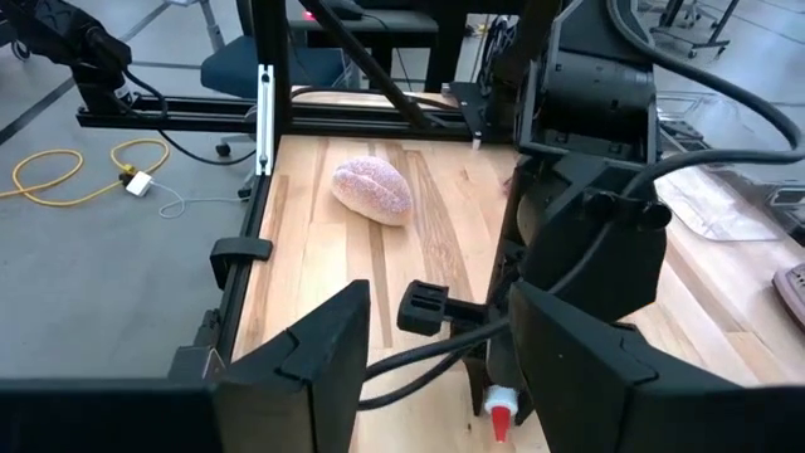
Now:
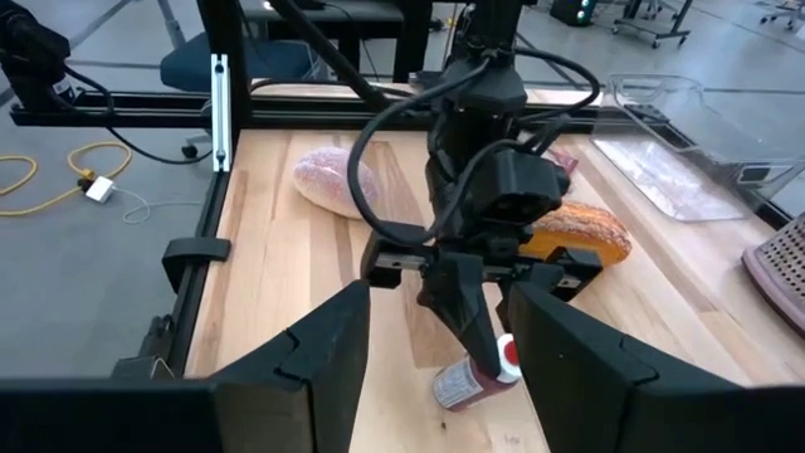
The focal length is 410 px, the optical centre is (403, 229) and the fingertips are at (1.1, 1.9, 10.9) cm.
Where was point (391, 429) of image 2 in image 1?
[418, 429]
